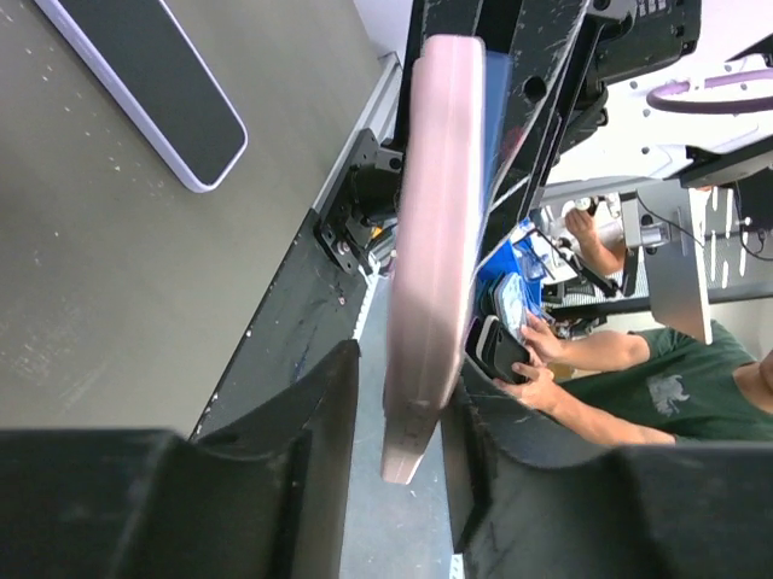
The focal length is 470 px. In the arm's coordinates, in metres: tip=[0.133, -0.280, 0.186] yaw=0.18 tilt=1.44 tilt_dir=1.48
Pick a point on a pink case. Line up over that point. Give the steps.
Pink case: pixel (441, 198)
Going straight down, the gripper lands at: (67, 395)
Offset right in the image ≈ -0.065 m (as if seen from straight overhead; perspective puts the point's pixel right of the landing spot)
Offset up in the image ≈ 0.005 m
Image right, in the arm's axes = (cos(yaw), sin(yaw)) = (cos(0.18), sin(0.18)) = (0.984, 0.179)
Image up, in the arm's axes = (-sin(yaw), cos(yaw)) = (-0.179, 0.984)
Move = offset right × image right + offset up × image up = -0.065 × (0.984, 0.179) + 0.005 × (-0.179, 0.984) = (-0.065, -0.007) m
New position = tip + move = (0.133, -0.280) + (-0.065, -0.007) = (0.068, -0.287) m
Distance to move = √((-0.065)² + (-0.007)²) = 0.065 m
Lined up to begin with (within 0.02 m)? 0.065 ≥ 0.02, so no
